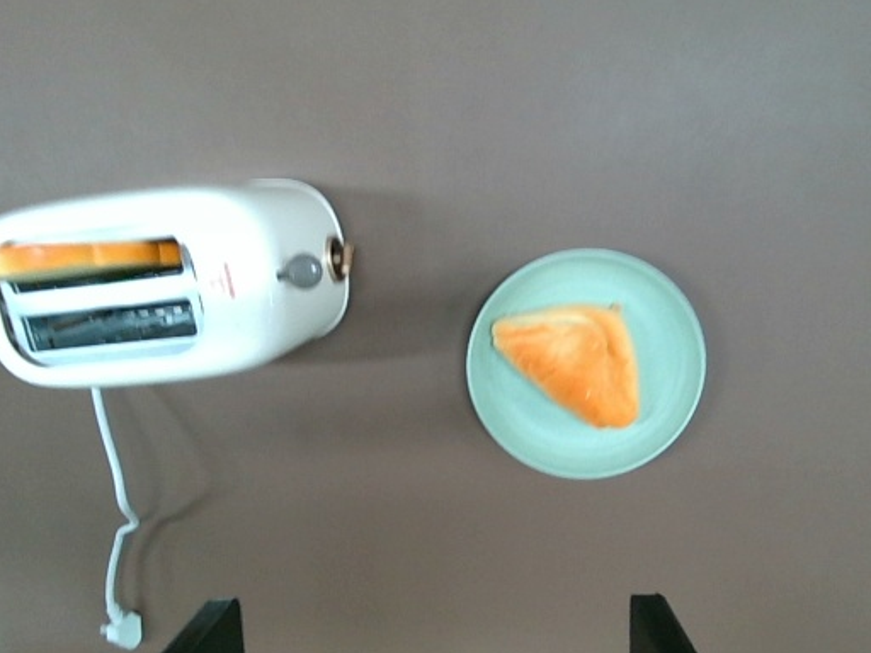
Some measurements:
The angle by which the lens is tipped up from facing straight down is 16°.
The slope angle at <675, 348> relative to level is 13°.
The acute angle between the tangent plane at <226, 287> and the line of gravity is 89°.
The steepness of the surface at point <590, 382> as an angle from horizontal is 20°.
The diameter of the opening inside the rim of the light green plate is 18.5 cm.
